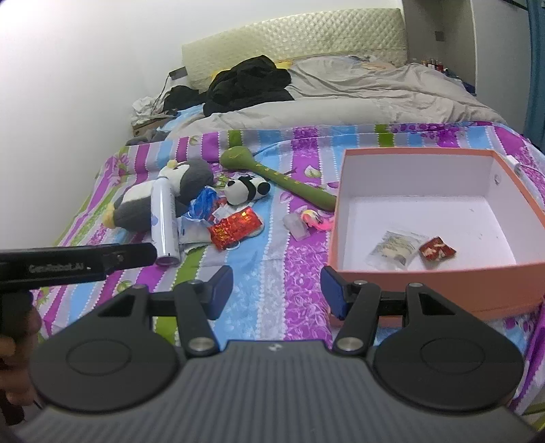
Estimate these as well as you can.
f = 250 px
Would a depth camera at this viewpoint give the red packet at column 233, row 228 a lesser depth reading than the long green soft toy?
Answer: yes
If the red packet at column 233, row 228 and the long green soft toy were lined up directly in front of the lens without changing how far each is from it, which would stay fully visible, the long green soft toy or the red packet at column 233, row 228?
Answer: the red packet
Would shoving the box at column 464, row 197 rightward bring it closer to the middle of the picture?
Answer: no
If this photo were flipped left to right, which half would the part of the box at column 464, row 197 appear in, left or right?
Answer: left
